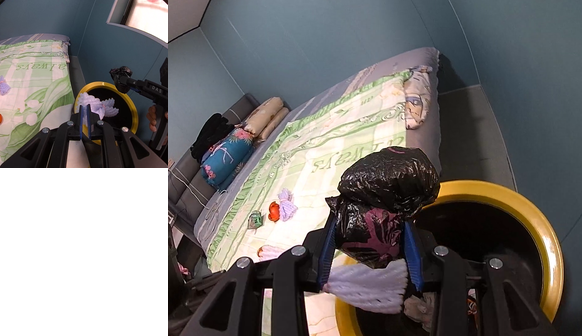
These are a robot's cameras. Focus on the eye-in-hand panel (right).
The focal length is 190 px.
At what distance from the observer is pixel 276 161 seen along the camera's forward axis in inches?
36.92

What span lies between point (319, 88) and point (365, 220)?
6.683 feet

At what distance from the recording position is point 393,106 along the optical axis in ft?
2.115

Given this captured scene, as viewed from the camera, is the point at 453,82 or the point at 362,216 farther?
the point at 453,82

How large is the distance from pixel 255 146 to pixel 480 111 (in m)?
2.110

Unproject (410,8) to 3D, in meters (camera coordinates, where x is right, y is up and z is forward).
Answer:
(0.285, 1.213, 1.042)

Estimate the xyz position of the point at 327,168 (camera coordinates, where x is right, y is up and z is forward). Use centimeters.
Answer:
(-15.2, -0.3, 59.0)

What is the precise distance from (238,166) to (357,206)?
189.0 cm

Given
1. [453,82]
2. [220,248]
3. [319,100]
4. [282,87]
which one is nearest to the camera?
[220,248]

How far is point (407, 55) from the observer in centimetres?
120.5

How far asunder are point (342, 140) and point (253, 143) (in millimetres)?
1570

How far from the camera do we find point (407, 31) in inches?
47.42

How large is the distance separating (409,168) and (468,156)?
38.02 inches

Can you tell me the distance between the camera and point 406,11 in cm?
106.9

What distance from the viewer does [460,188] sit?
0.233 m

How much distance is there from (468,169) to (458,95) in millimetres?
812

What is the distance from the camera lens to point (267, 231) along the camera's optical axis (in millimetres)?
529

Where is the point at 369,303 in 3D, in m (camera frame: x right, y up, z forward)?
(-0.004, -0.119, 0.135)

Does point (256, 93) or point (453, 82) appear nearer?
point (453, 82)

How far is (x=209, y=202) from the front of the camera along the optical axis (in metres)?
1.423

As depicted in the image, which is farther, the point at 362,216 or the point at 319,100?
the point at 319,100

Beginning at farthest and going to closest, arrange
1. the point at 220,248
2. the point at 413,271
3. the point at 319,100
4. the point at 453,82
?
the point at 319,100 > the point at 453,82 > the point at 220,248 > the point at 413,271

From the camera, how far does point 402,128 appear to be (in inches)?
20.74
